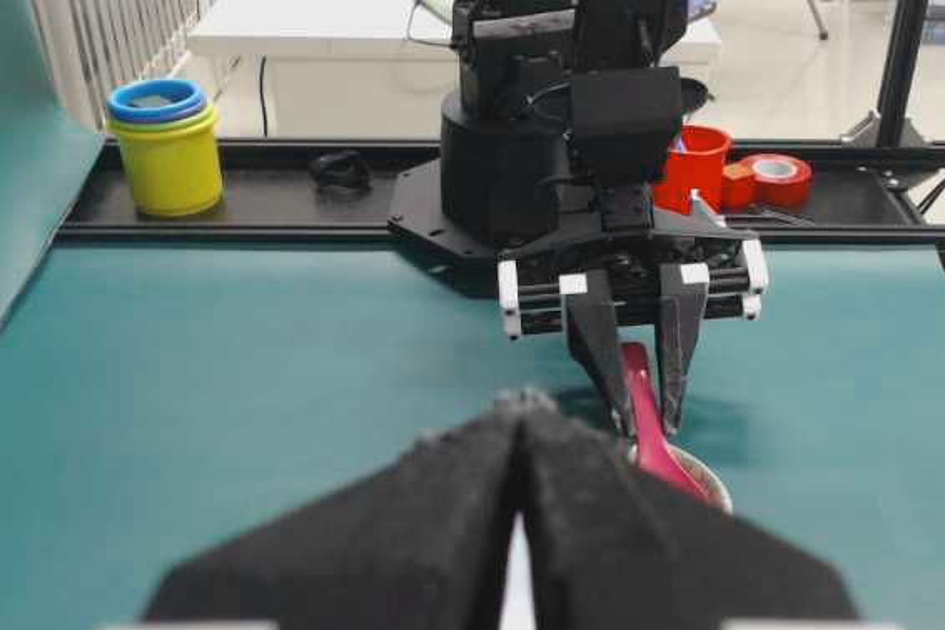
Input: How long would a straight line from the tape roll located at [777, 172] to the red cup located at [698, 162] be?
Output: 10 cm.
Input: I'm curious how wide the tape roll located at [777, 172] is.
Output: 5 cm.
